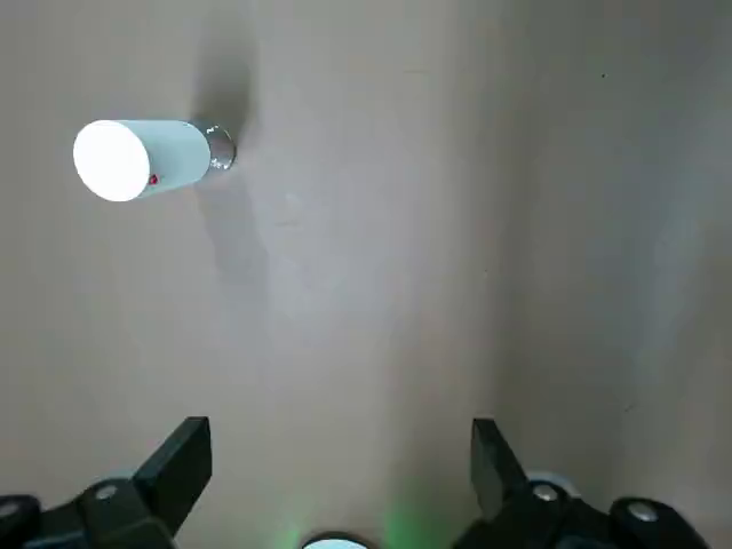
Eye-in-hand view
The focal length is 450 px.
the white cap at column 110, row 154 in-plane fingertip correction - Left: 18.7cm, up: 12.2cm
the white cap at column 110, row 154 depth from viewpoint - 32.8cm
